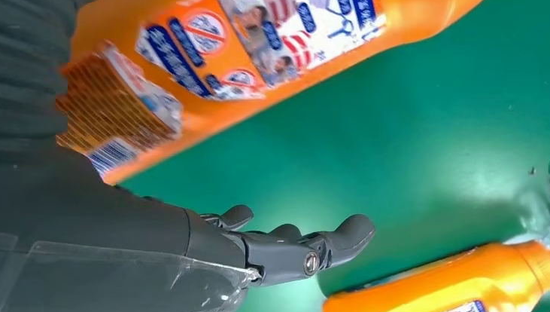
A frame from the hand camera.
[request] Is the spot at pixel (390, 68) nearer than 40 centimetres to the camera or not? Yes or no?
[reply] yes
